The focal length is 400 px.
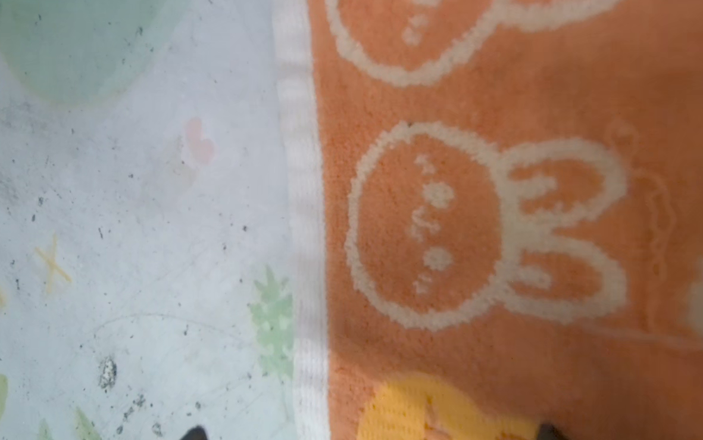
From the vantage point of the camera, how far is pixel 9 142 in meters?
0.214

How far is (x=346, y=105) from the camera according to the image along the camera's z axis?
0.371 ft

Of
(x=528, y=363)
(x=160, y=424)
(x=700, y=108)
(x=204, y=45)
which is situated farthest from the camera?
(x=160, y=424)

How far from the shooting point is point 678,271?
78 millimetres

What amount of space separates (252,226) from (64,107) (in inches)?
4.62

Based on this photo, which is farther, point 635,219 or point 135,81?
point 135,81

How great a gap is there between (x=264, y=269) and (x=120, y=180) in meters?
0.081

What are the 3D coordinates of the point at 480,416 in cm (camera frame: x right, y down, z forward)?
(3.3, 4.7, 10.1)

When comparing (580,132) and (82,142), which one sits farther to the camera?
(82,142)

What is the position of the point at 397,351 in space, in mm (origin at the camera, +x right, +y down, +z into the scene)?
(13, 35, 112)

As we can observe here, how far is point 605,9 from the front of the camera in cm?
8.0

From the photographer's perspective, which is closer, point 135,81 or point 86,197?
point 135,81

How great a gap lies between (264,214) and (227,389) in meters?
0.063

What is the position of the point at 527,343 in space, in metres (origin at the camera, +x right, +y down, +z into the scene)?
(0.042, 0.028, 0.094)

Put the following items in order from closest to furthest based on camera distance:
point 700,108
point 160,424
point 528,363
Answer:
point 700,108, point 528,363, point 160,424

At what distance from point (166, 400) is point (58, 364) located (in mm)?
83

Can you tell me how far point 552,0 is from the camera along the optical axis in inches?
3.34

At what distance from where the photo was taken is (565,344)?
89mm

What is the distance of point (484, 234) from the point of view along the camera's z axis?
97 millimetres

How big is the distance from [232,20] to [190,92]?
2.9 centimetres

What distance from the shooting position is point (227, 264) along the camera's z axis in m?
0.143

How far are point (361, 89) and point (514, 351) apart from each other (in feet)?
0.245

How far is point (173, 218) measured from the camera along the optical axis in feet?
0.509
